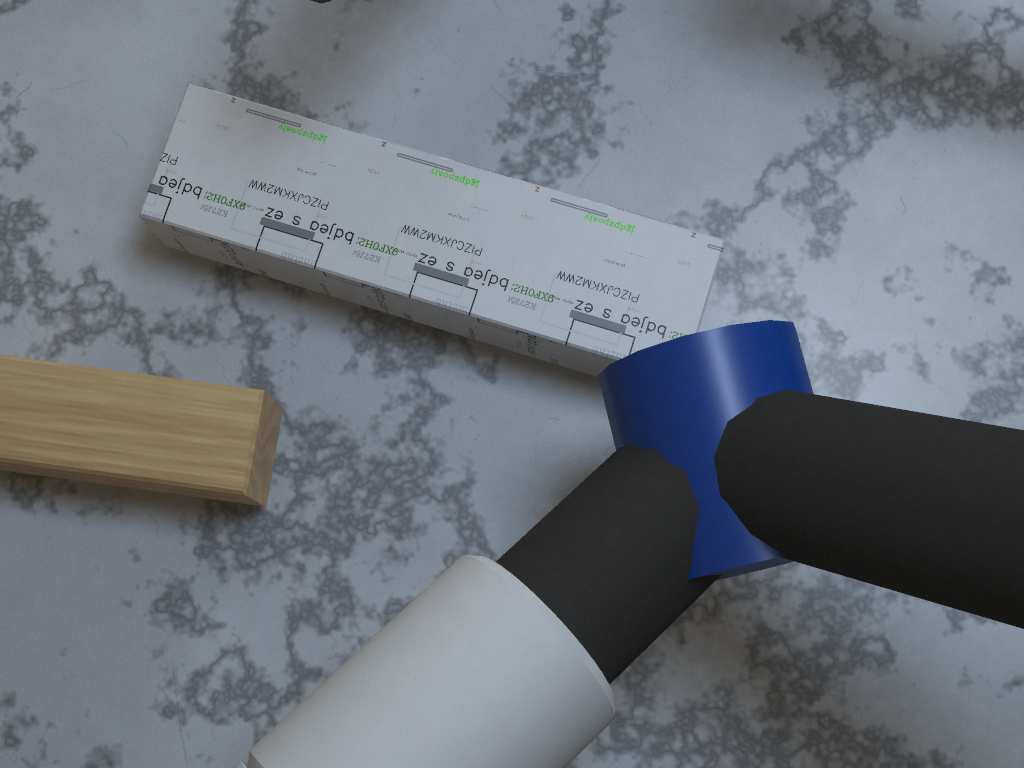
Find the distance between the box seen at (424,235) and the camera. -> 49.4 centimetres
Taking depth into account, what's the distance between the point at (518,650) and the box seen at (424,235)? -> 16.5 centimetres
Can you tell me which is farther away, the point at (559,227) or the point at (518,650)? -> the point at (559,227)
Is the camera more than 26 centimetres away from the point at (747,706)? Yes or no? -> yes
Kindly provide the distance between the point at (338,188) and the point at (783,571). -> 19.2 centimetres
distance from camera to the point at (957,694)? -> 49.8 centimetres
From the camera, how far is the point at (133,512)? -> 51.9 centimetres
